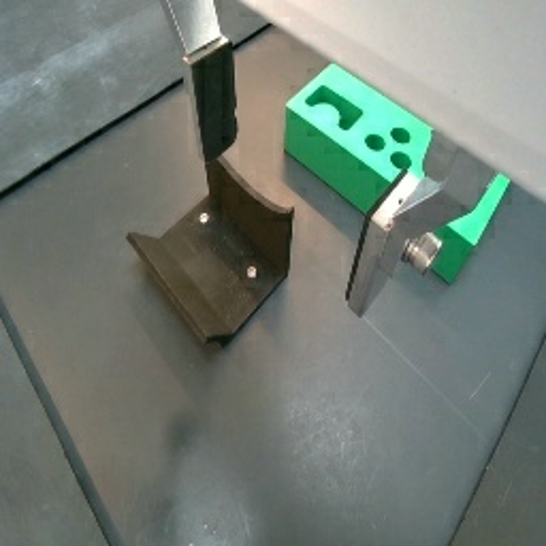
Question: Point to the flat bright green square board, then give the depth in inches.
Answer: Not in the image

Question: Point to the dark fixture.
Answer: (216, 267)

